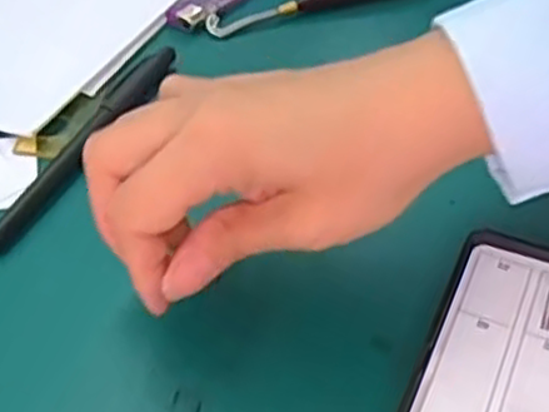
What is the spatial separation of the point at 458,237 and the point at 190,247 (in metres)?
0.106

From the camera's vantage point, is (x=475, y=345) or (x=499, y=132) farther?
(x=475, y=345)

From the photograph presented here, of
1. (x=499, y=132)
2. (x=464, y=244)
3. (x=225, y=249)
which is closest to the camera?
(x=499, y=132)

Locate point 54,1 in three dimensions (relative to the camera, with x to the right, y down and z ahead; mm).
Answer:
(-125, -116, 482)

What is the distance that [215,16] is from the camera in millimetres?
451

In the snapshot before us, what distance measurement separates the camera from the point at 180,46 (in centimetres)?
44.4

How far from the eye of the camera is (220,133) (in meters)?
0.261

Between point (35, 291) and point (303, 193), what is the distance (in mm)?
128

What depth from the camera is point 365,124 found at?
262mm

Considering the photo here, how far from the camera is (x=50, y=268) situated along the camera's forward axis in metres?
0.339

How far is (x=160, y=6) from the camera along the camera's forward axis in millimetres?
482

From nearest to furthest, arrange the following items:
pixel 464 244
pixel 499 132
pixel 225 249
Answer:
pixel 499 132, pixel 225 249, pixel 464 244

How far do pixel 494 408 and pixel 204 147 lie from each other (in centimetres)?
12.6

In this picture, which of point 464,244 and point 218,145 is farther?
point 464,244

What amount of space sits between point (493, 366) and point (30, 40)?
300 mm

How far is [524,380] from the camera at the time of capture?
11.32 inches

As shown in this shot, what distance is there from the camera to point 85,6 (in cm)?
48.0

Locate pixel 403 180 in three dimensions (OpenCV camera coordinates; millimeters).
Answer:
(41, -8, 268)

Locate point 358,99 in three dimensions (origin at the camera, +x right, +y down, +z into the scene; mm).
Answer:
(26, -33, 261)

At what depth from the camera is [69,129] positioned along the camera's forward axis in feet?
1.306

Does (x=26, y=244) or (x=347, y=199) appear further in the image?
(x=26, y=244)

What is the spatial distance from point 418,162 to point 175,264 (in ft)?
0.289
